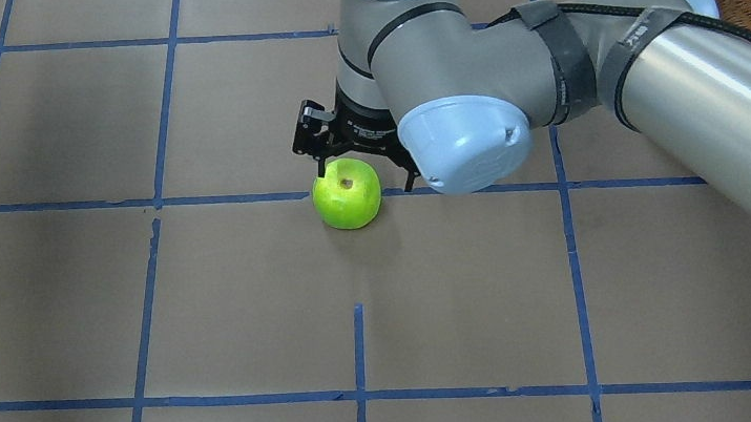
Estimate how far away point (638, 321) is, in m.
0.801
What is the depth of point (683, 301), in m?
0.808
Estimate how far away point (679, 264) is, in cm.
82.7
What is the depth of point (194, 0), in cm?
102.1
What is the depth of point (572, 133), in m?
0.903
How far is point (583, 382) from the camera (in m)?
0.778
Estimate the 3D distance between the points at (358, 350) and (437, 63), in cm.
42.1
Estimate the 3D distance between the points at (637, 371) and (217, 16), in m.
0.686
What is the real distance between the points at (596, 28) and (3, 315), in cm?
70.6
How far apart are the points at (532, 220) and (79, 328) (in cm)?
53.5
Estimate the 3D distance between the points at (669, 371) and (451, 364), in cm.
22.9
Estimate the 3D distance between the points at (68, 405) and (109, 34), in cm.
49.5
